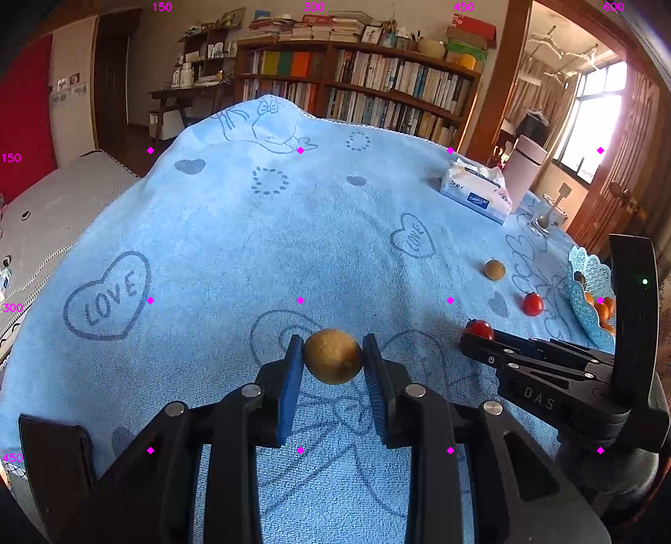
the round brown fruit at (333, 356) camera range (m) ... 0.11
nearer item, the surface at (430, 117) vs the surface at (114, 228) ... surface at (114, 228)
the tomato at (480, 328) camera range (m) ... 0.18
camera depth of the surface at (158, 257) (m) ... 0.17
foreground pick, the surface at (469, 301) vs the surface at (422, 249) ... surface at (469, 301)
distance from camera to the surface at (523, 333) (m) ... 0.22
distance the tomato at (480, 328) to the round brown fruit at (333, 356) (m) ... 0.14
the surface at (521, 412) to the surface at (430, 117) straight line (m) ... 1.34
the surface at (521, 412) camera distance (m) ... 0.15
